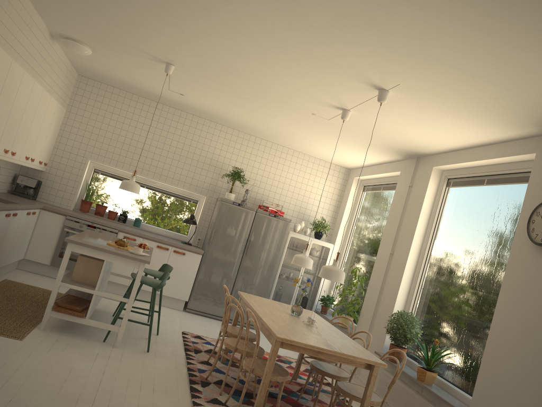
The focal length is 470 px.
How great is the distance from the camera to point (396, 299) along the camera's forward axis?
5.38 meters

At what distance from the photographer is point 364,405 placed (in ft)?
11.7

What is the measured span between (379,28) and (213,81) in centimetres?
268

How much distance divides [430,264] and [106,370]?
3.50 metres

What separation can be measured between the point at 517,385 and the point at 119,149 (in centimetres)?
594

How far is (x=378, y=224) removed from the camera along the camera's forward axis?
6.78 metres

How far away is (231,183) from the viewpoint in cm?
754

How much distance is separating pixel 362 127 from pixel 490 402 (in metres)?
2.99

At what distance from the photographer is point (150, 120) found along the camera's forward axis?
7266 mm

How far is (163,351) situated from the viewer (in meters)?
4.76

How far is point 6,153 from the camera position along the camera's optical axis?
512 cm

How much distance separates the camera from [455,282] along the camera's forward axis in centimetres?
475

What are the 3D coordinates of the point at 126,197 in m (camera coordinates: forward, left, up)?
(7.35, 2.26, 0.04)

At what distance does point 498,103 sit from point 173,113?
5.01 metres

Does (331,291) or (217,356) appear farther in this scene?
(331,291)

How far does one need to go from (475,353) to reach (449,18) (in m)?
2.95

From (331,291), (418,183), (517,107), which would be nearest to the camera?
(517,107)

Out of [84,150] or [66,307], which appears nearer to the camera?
[66,307]

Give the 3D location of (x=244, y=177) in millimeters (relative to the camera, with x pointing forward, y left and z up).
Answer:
(7015, 400, 340)

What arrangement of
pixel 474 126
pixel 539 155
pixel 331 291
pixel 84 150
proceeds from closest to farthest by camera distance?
pixel 539 155 < pixel 474 126 < pixel 84 150 < pixel 331 291

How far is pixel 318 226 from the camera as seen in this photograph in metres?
7.53

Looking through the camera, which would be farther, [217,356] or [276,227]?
[276,227]

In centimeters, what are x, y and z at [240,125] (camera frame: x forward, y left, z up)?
(718, 47, 113)
